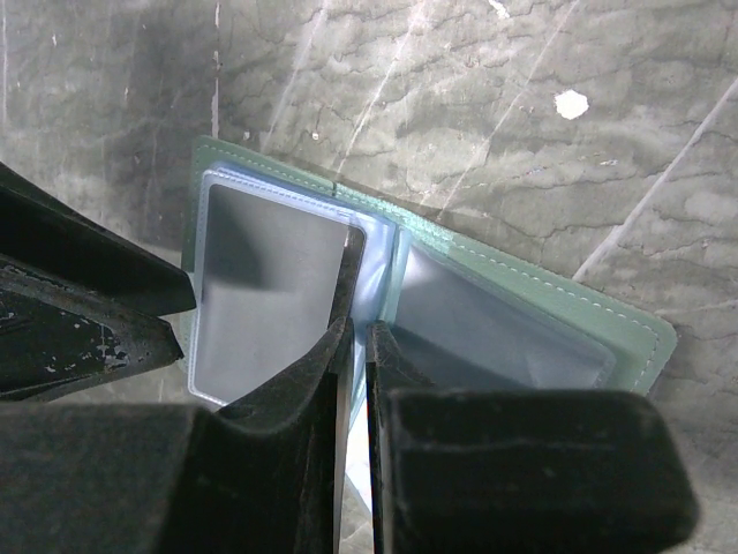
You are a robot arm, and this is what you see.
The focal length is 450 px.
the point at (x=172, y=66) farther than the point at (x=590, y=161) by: 2.1 inches
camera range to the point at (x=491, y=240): 5.0 inches
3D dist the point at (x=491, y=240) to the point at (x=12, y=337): 5.1 inches
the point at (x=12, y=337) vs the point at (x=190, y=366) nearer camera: the point at (x=12, y=337)
